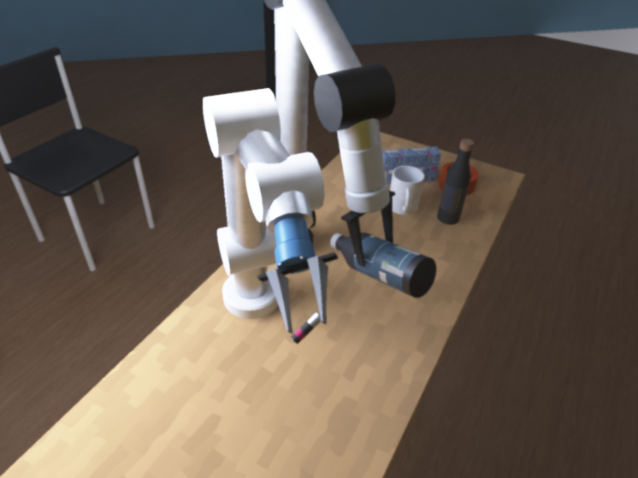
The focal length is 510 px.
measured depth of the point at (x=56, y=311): 2.19 m
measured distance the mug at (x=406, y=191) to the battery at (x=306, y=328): 0.69 m
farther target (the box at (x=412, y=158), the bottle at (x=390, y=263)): The box
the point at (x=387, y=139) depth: 1.67 m
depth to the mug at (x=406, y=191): 1.30 m
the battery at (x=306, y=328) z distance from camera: 0.71 m
